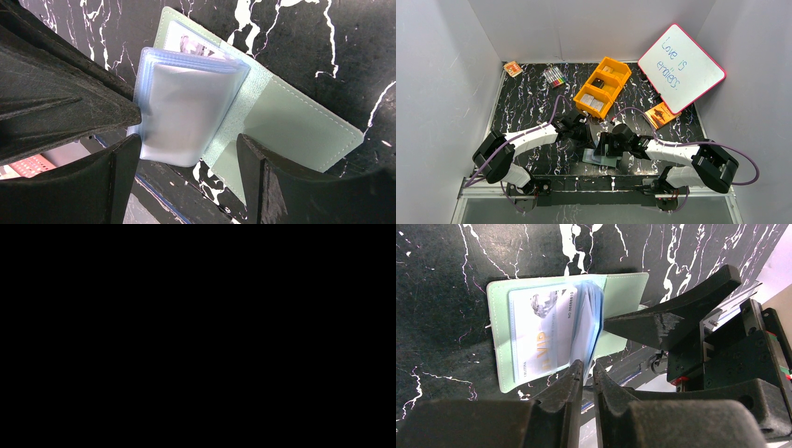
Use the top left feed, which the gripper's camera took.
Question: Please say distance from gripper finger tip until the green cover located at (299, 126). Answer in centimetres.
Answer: That's about 7.5 centimetres.

